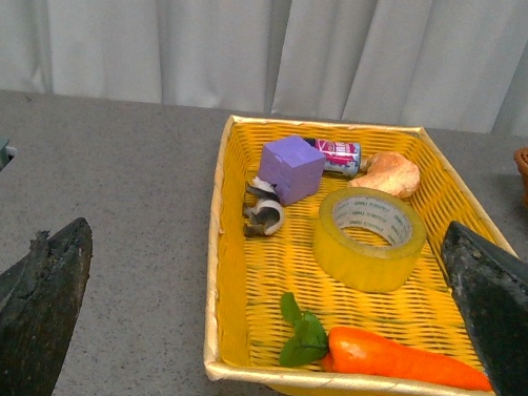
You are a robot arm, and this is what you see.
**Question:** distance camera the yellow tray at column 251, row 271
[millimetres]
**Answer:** 437 mm.

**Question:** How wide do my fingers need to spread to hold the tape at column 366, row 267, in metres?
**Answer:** 0.100 m.

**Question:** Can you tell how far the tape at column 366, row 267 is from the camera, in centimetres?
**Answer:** 40.8 cm.

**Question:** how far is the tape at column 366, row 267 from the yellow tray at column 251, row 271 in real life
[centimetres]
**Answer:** 11.4 cm.

